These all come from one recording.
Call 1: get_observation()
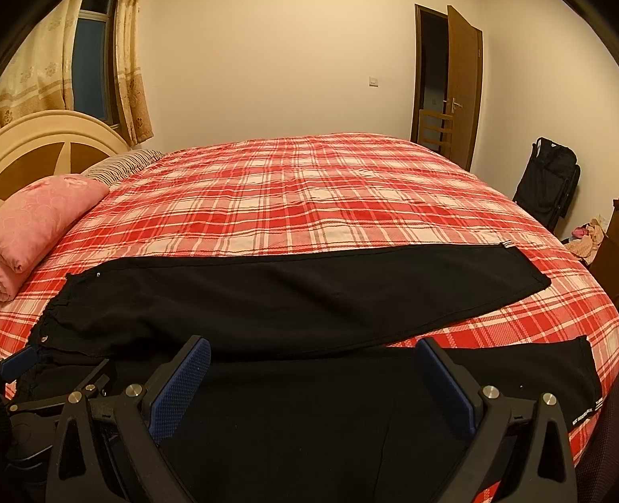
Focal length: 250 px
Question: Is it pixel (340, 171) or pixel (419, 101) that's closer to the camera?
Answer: The closer one is pixel (340, 171).

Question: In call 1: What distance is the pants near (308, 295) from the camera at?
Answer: 11.7 inches from the camera.

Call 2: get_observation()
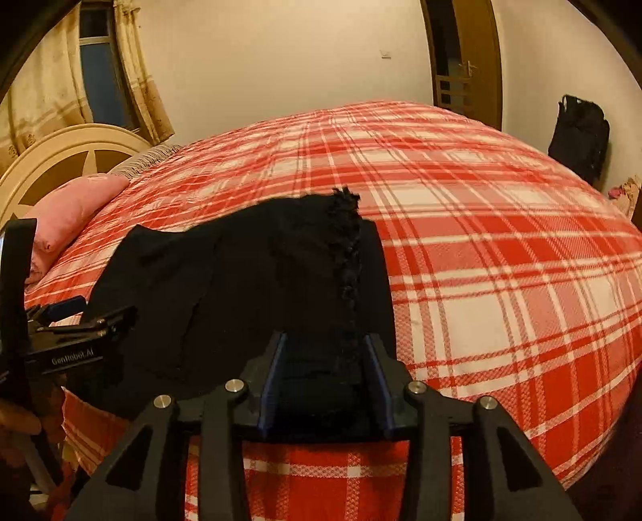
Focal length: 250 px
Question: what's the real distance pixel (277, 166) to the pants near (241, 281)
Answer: About 12.7 inches.

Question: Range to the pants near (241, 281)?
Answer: It's roughly 6.6 inches from the lens.

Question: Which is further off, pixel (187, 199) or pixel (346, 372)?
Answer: I think pixel (187, 199).

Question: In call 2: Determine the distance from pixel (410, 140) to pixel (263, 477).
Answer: Roughly 22.5 inches in a straight line.

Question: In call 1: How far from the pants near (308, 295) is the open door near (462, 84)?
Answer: About 106.4 inches.

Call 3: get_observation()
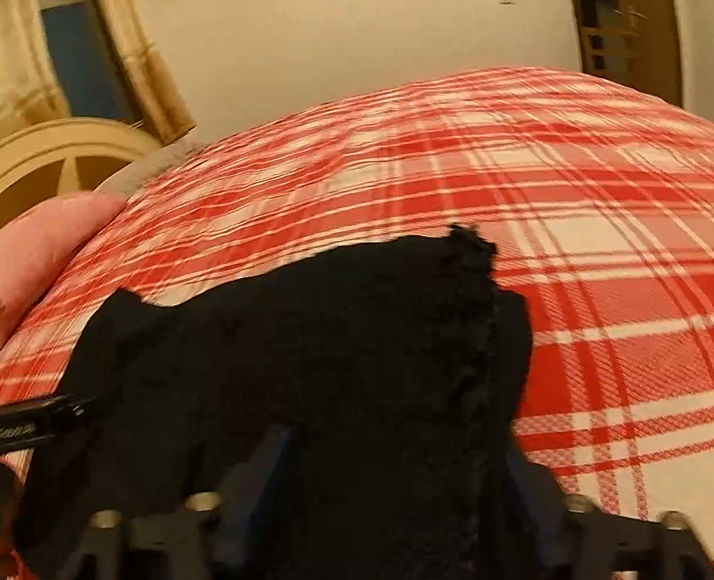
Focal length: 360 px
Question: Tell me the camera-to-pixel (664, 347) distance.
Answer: I'd estimate 4.5 inches.

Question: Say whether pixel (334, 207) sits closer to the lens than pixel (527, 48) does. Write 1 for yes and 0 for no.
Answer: 1

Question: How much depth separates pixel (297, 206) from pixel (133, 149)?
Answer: Depth difference is 42.0 inches.

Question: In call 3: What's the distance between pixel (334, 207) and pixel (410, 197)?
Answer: That's roughly 2.9 inches.

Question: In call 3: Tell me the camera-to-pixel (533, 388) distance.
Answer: 4.9 inches, roughly.

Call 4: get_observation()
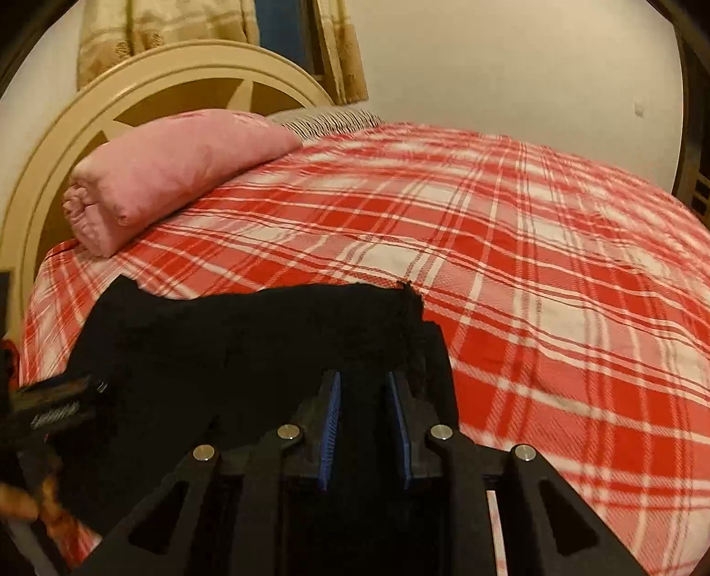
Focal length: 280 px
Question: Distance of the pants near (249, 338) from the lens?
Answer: The depth is 5.6 inches.

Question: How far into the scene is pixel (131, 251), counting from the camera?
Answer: It's about 14.2 inches away.

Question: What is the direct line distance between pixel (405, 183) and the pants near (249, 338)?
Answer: Estimated: 14.1 inches.

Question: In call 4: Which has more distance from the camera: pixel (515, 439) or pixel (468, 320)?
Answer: Looks like pixel (468, 320).

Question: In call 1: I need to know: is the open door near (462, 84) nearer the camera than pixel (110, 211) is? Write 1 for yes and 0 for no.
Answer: 0

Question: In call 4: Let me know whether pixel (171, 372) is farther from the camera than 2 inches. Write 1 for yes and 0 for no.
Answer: 1

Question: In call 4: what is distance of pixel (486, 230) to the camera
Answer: Looks like 11.6 inches.

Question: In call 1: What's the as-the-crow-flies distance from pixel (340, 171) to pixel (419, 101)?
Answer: The distance is about 79.9 inches.

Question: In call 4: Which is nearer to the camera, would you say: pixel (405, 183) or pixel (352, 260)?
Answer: Pixel (352, 260) is closer.

